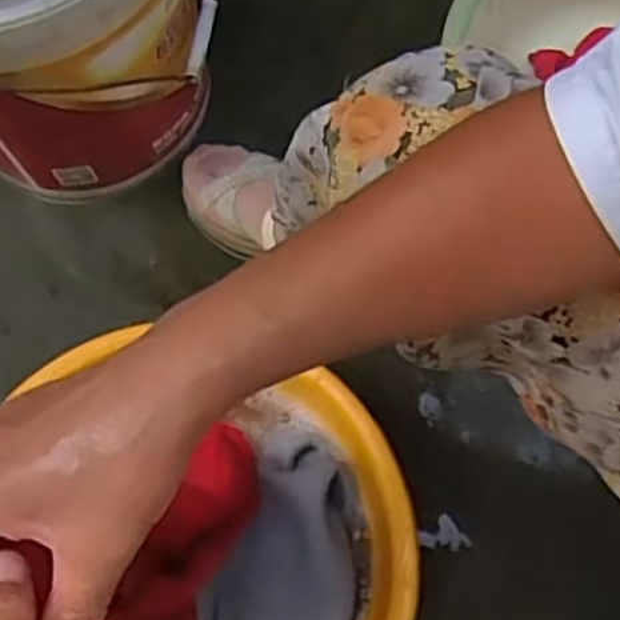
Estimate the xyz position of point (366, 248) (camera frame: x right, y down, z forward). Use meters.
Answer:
(0.021, -0.023, 0.327)

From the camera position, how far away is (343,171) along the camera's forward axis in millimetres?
422

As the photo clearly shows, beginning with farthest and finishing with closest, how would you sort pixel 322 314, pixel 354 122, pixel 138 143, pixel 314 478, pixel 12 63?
pixel 138 143 > pixel 314 478 > pixel 12 63 > pixel 354 122 > pixel 322 314

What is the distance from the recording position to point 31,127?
81.4cm

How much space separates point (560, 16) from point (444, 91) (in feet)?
2.124

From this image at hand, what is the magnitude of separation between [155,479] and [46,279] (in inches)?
24.48

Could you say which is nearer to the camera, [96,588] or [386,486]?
[96,588]

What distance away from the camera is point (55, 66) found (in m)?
0.688

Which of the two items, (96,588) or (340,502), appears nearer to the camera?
(96,588)

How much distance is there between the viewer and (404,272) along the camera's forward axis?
1.066 feet

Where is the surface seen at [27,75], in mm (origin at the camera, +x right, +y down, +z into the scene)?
(-220, -183, 684)

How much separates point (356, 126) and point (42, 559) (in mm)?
223

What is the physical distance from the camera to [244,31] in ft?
3.052

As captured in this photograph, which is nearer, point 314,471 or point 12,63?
point 12,63

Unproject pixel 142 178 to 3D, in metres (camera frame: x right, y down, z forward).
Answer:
(-0.173, -0.137, 0.913)

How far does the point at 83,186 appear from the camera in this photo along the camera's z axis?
0.871 m

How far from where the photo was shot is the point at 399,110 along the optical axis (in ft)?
1.268

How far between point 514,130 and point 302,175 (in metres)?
0.211

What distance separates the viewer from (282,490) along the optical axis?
2.365 ft

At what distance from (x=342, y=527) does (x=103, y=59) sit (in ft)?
1.370

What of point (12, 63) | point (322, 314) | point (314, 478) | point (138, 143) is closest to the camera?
point (322, 314)

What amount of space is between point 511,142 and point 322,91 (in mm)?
670

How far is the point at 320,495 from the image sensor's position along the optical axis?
0.722 m
